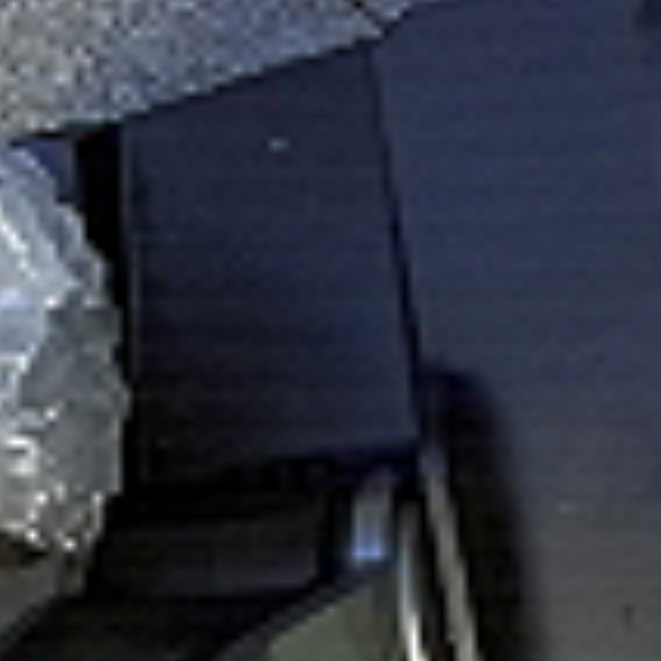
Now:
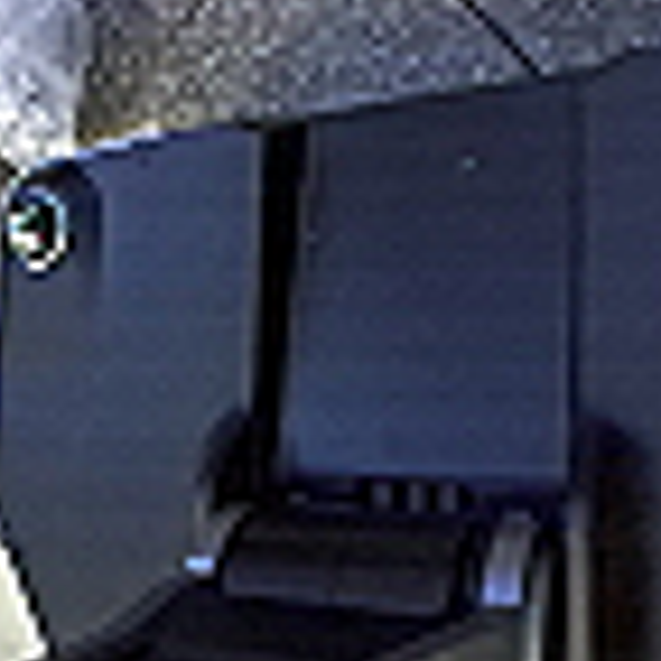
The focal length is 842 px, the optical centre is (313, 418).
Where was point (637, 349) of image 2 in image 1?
[463, 293]
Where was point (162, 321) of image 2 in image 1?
hidden
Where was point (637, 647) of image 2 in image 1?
[511, 580]
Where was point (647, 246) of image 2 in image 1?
[455, 194]
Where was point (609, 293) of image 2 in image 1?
[428, 244]
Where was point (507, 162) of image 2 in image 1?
[315, 135]
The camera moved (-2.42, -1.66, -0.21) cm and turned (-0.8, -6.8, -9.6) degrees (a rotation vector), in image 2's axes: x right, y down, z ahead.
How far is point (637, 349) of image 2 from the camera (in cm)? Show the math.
Same point in image 1: (463, 293)
Lens distortion: small
Without the rotation = (463, 293) rotated by (0.8, 6.8, 9.6) degrees = (589, 313)
Parallax in x = 589 - 637 = -48 px
Pixels from centre = 589 - 313 = 276 px
Depth = (focal length * move right - pixels from centre * move ahead) / parallax = (842 * (-2.42) - 276 * (-0.21)) / (-48) = (-2037.64 - (-57.96)) / (-48) = -1979.68 / (-48) = 41.2 cm
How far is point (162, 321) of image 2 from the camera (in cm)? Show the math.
Same point in image 1: hidden, so can't triangulate
Depth by eye ≈ 54.1 cm
